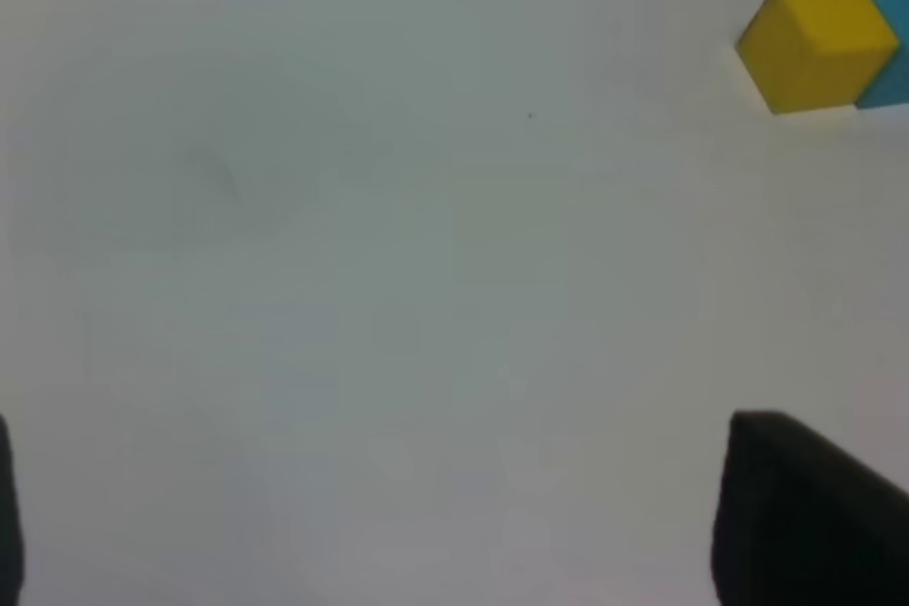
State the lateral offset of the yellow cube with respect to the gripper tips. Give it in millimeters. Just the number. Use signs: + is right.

185

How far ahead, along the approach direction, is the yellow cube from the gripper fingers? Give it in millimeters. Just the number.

318

